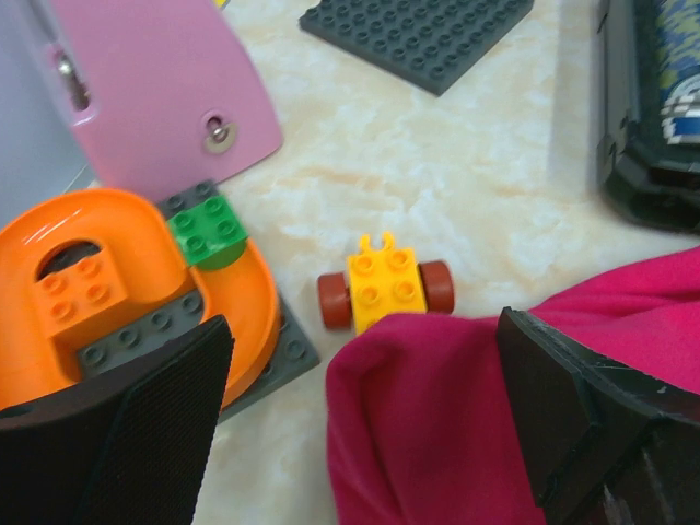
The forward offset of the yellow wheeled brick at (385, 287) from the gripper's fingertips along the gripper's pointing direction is 4.6 cm.
